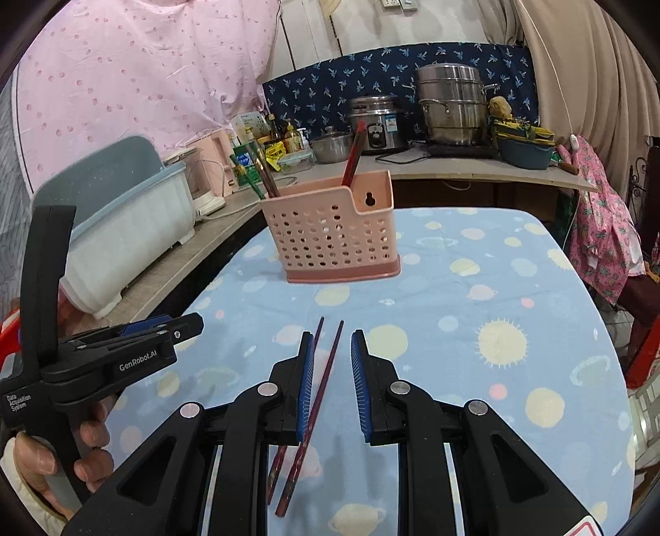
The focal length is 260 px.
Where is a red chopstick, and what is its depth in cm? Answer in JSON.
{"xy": [294, 473], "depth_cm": 17.6}
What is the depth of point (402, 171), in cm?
71.7
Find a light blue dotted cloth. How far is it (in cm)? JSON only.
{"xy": [486, 313], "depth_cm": 27.0}
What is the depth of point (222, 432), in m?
0.063
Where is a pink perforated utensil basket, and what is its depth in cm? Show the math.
Pixel: (333, 233)
Endpoints: (273, 238), (394, 222)
Size in pixels = sqrt((394 - 273)^2 + (238 - 222)^2) = 122 px
Actual size ≈ 17.8 cm
Distance from the camera = focal length * actual size / size in pixels = 260 * 17.8 / 122 = 37.9 cm
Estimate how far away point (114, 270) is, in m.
0.357
